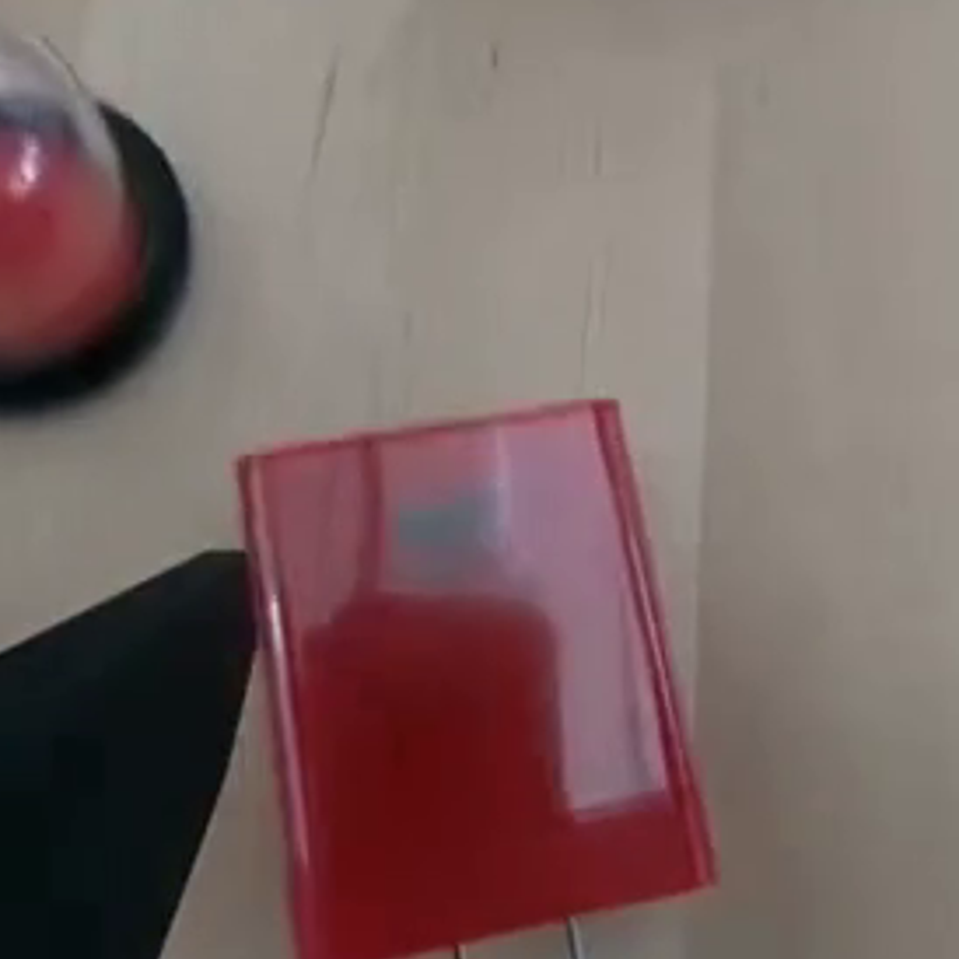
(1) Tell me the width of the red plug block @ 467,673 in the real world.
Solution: 43 mm.
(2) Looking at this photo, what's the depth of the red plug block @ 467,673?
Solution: 123 mm.
